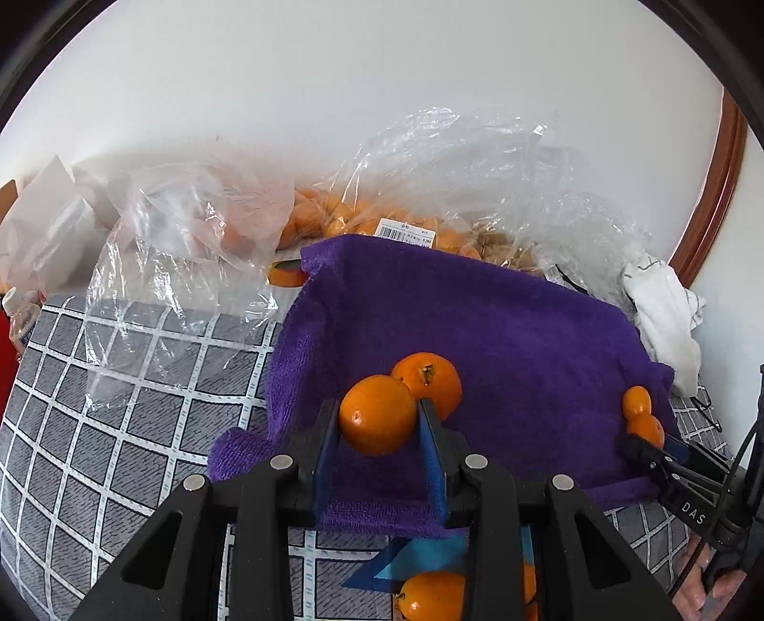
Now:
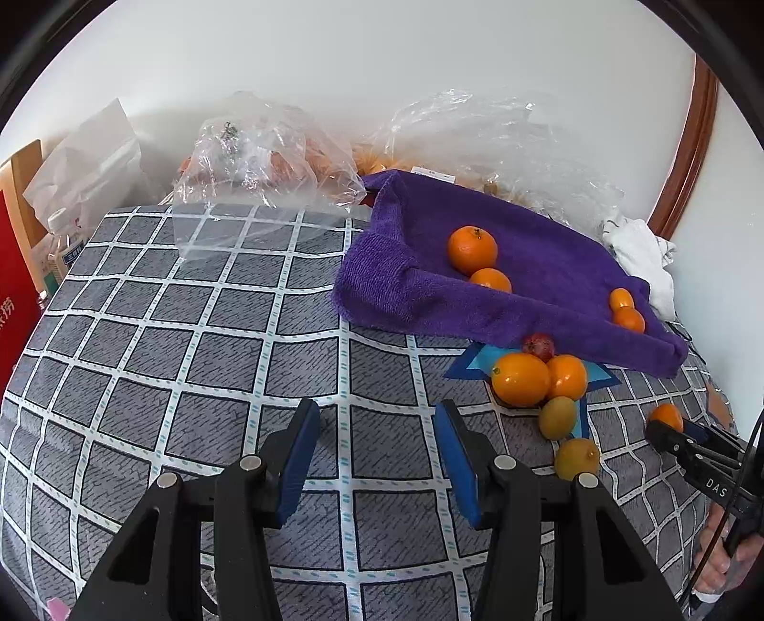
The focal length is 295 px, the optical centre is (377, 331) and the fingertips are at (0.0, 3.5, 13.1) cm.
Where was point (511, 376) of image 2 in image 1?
[418, 604]
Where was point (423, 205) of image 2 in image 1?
[381, 287]
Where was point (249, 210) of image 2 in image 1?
[159, 317]
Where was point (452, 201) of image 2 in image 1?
[422, 277]
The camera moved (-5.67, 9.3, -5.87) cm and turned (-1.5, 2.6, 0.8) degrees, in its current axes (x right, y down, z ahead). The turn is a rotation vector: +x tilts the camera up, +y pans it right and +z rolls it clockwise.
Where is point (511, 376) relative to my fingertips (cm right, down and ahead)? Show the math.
Same point in image 1: (418, 604)
Lens distortion: too large to triangulate
Depth ≈ 14.4 cm
Right of the camera ≈ 7.1 cm
Down from the camera ≈ 2.4 cm
Offset = (right, down, depth) − fingertips = (7.1, 2.4, 14.4) − (0.0, 3.5, 13.1) = (7.1, -1.1, 1.3) cm
Between the fingers? no
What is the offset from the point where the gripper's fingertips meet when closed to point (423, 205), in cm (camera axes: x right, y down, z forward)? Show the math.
Same point in image 1: (381, 287)
Lens distortion: too large to triangulate
Depth ≈ 29.1 cm
Right of the camera ≈ 4.8 cm
Down from the camera ≈ -13.5 cm
Offset = (right, down, depth) − fingertips = (4.8, -13.5, 29.1) − (0.0, 3.5, 13.1) = (4.8, -17.0, 16.0) cm
Between the fingers? no
